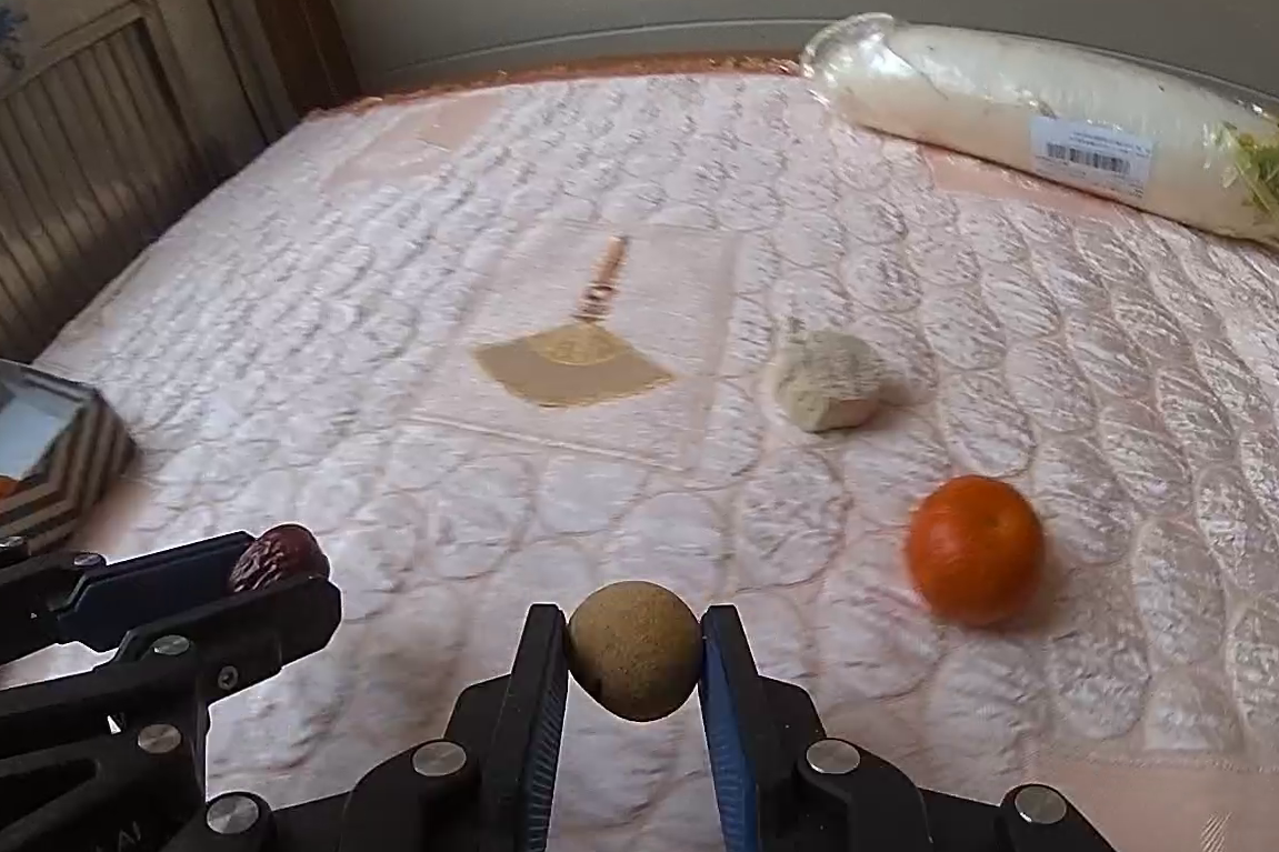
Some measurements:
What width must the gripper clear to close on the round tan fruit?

24 millimetres.

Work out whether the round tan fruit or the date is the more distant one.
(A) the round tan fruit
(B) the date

B

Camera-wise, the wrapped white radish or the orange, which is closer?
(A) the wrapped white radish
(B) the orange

B

